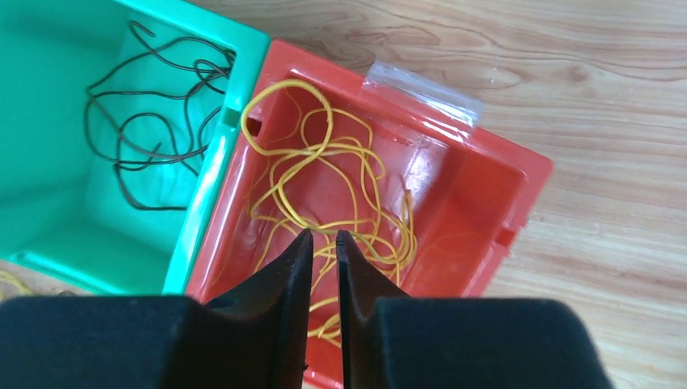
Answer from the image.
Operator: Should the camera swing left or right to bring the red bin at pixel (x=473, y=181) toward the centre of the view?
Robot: right
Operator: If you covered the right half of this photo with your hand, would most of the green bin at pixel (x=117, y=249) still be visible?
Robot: yes
